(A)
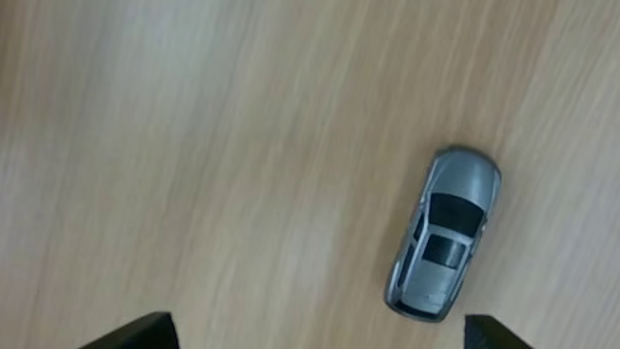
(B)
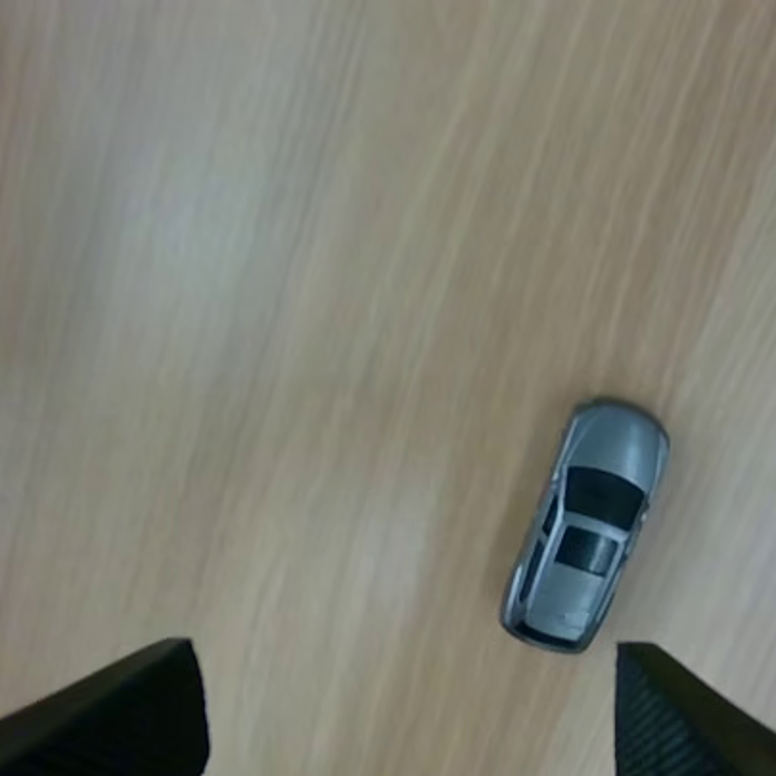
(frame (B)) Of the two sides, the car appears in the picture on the right.
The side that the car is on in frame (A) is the right.
